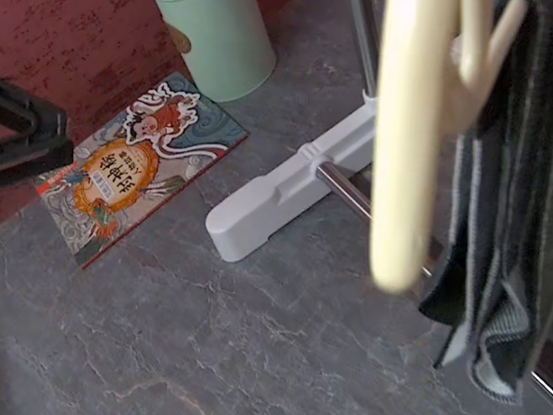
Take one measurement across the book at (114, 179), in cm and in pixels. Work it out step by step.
Actual size ≈ 23.0 cm
Endpoints: (57, 225), (211, 101)
Apparent size = √((211 − 57)² + (225 − 101)²) = 198 px
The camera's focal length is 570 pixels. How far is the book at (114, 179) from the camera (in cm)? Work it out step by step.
Depth = focal length × actual size ÷ apparent size = 570 × 23.0 ÷ 198 = 66.2 cm
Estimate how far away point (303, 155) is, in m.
0.524
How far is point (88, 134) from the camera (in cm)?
78.8
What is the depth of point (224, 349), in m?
0.483
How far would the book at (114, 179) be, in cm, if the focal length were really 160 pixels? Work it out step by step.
Depth = focal length × actual size ÷ apparent size = 160 × 23.0 ÷ 198 = 18.6 cm
